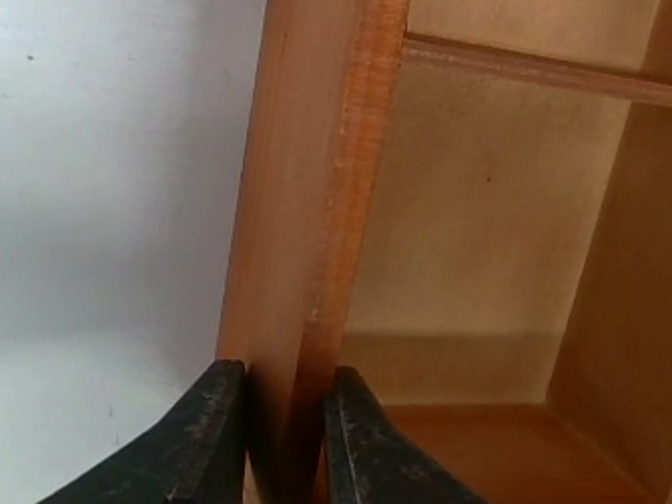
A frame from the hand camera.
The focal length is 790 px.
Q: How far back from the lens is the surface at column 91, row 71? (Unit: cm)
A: 14.3cm
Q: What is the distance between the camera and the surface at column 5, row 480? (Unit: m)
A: 0.162m
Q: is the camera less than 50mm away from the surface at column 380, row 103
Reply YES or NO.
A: NO
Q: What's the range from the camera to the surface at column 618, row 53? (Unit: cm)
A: 17.5cm
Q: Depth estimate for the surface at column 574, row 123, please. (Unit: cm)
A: 17.7cm
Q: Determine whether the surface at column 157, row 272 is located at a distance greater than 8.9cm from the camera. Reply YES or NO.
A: YES
